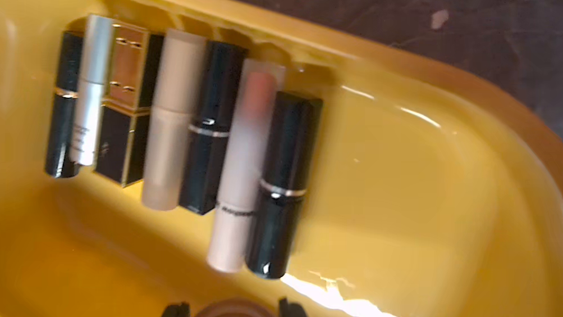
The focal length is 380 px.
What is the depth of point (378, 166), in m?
0.161
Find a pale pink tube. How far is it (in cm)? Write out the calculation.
Position in the image: (263, 76)
Endpoints: (221, 270), (265, 62)
Apparent size = √((265 − 221)² + (270 − 62)²) = 213 px
Real size ≈ 9.2 cm
Depth = focal length × real size / apparent size = 380 × 9.2 / 213 = 16.4 cm
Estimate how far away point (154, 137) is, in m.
0.186
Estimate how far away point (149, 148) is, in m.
0.189
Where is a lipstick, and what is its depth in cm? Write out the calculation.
Position in the image: (282, 194)
Endpoints: (266, 277), (300, 96)
Apparent size = √((300 − 266)² + (277 − 96)²) = 184 px
Real size ≈ 7.6 cm
Depth = focal length × real size / apparent size = 380 × 7.6 / 184 = 15.7 cm
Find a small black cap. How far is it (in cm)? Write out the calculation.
Position in the image: (297, 112)
Endpoints: (282, 188), (299, 96)
Apparent size = √((299 − 282)² + (188 − 96)²) = 94 px
Real size ≈ 3.6 cm
Depth = focal length × real size / apparent size = 380 × 3.6 / 94 = 14.6 cm
